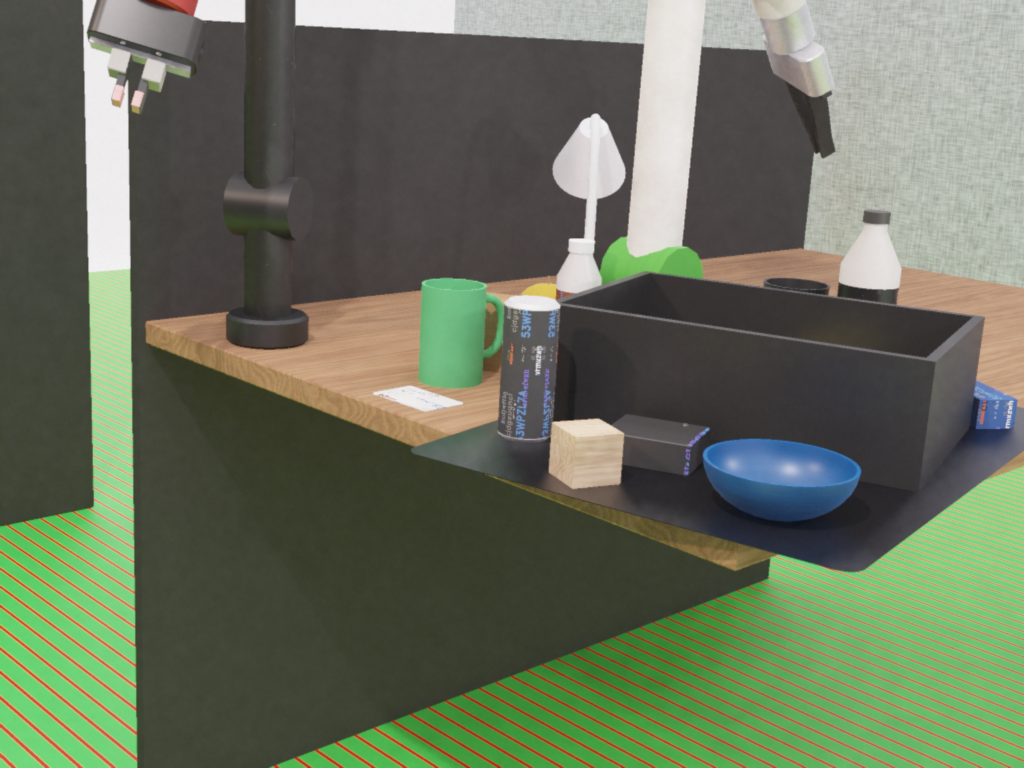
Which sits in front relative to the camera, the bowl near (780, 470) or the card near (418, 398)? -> The bowl
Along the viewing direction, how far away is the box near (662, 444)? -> Approximately 1.24 m
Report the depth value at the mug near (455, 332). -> Approximately 1.49 m
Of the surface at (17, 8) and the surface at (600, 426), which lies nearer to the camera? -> The surface at (600, 426)
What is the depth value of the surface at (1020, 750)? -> Approximately 2.23 m
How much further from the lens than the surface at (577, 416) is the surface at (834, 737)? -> Approximately 0.86 m
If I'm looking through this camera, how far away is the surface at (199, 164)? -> Approximately 1.75 m
